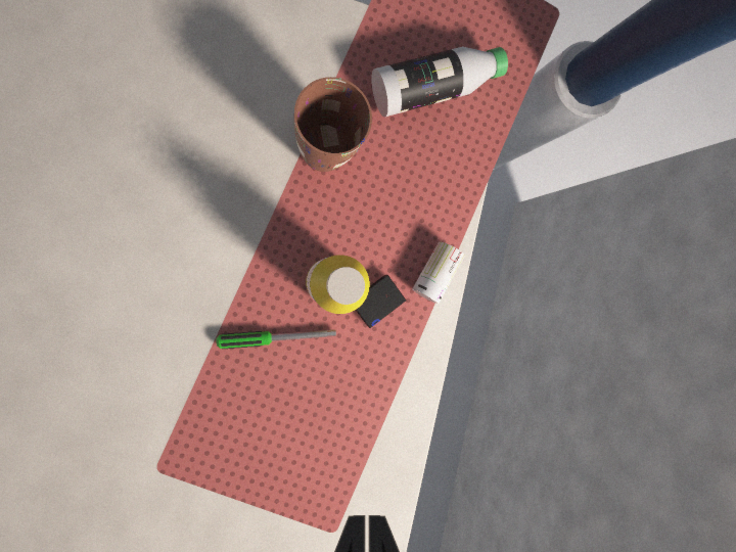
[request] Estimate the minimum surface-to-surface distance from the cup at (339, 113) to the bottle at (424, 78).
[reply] about 42 mm
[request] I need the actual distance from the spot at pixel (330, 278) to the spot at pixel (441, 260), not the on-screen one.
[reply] about 171 mm
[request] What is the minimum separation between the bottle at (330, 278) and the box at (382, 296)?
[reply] about 4 mm
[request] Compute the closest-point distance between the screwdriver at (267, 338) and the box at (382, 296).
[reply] about 30 mm
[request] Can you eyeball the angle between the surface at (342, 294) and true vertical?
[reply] about 90°
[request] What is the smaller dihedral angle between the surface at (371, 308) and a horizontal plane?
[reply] about 0°
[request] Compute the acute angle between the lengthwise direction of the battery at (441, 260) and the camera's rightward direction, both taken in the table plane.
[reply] about 60°
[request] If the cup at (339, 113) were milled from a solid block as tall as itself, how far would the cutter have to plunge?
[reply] about 102 mm
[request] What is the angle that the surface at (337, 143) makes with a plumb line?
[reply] about 90°
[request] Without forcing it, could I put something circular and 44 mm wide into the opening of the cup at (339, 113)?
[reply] yes
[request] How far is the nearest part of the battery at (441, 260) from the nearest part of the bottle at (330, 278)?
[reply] about 63 mm
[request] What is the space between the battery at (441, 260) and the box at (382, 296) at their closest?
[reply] about 13 mm
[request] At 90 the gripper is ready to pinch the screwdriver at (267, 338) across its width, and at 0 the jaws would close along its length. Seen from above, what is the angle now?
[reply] about 3°
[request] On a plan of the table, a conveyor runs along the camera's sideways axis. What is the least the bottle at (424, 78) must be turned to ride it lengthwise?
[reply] about 18°
